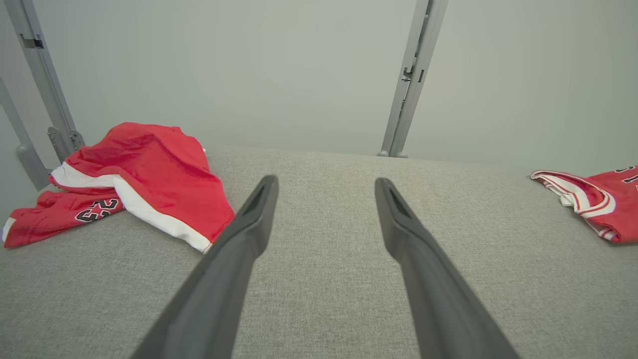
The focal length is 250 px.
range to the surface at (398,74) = 664 mm
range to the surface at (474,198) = 356 mm
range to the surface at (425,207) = 324 mm
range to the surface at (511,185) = 414 mm
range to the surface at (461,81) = 677 mm
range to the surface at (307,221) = 280 mm
